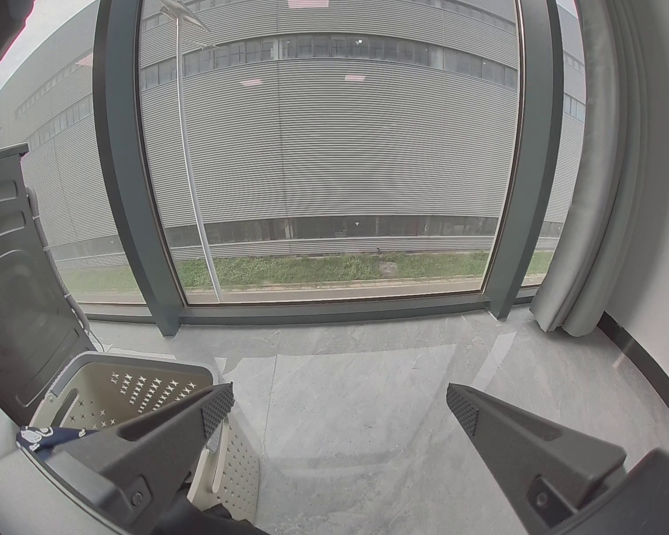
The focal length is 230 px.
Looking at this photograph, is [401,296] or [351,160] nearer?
[351,160]

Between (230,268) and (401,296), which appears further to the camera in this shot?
(401,296)

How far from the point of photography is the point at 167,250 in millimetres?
828

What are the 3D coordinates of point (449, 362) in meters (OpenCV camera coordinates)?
(0.413, 0.343, 0.742)

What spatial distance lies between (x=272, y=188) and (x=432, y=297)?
828 mm

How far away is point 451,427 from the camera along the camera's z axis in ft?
1.74

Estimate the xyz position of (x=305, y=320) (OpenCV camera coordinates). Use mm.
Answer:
(-119, 221, 939)

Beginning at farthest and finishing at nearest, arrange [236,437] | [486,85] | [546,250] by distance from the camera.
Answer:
[546,250] → [486,85] → [236,437]

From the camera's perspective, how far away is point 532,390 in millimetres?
585

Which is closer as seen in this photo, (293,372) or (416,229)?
(293,372)

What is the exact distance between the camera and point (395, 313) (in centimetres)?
96.0

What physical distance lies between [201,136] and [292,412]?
935mm

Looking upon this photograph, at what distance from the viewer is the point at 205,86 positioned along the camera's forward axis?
1.902ft

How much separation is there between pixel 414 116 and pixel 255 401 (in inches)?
41.91

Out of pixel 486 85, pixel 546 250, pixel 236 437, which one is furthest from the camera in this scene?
pixel 546 250

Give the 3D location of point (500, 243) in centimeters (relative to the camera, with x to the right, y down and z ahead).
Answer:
(74.0, -11.0, 89.1)

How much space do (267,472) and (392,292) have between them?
32.29 inches

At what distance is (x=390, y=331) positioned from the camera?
2.970ft

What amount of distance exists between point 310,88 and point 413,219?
59.6cm

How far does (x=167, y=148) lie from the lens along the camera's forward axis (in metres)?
0.66

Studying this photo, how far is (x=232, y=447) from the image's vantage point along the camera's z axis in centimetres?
30.7

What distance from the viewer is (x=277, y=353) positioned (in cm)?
80.5

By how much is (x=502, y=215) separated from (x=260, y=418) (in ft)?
3.89
